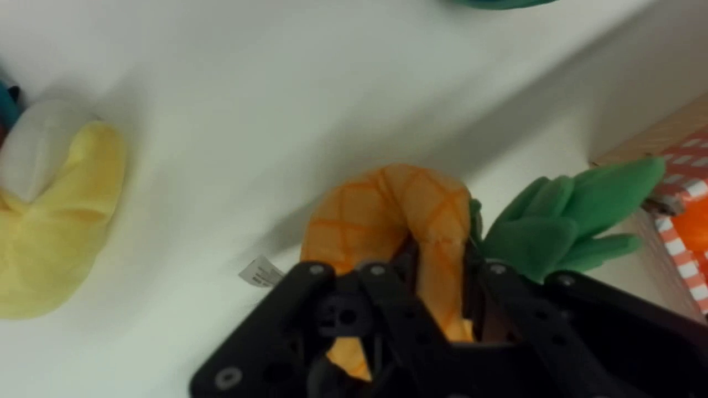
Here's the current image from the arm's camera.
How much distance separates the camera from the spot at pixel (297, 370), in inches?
3.5
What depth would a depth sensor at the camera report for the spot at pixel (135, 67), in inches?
8.9
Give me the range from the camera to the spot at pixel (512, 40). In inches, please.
8.4
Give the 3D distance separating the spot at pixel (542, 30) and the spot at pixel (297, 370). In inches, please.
8.2
